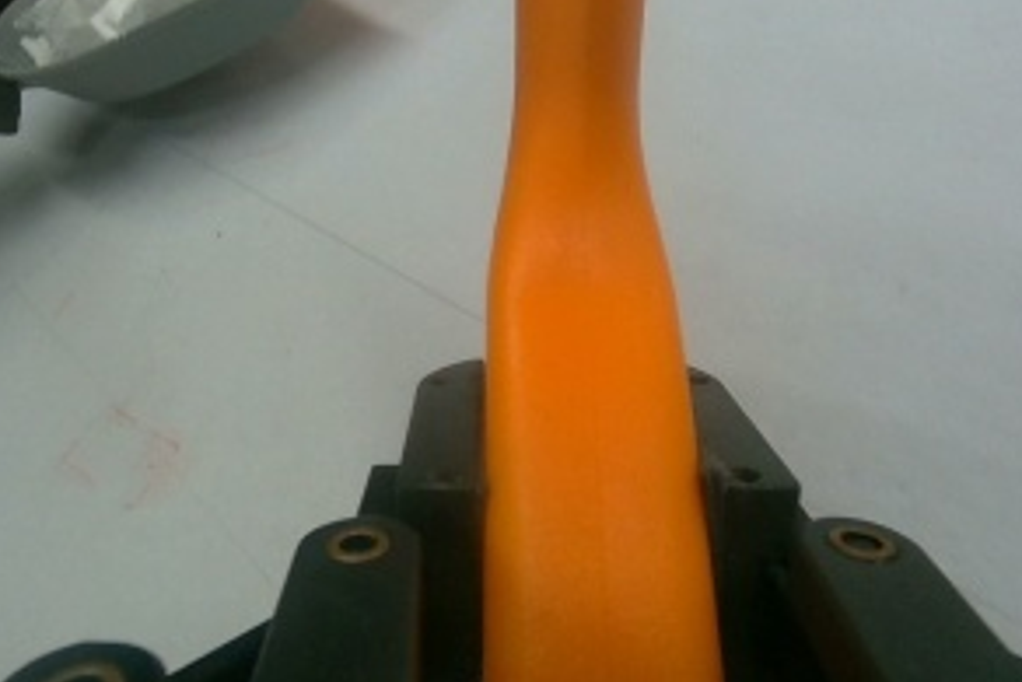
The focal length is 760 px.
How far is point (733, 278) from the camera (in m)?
0.201
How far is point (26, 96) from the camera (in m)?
0.419
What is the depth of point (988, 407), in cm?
16.1
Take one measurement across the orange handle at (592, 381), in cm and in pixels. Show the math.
True size ≈ 2.3 cm
Endpoints: (486, 385), (682, 379)
Size in the image = √((682 - 486)² + (385 - 379)²) = 196 px
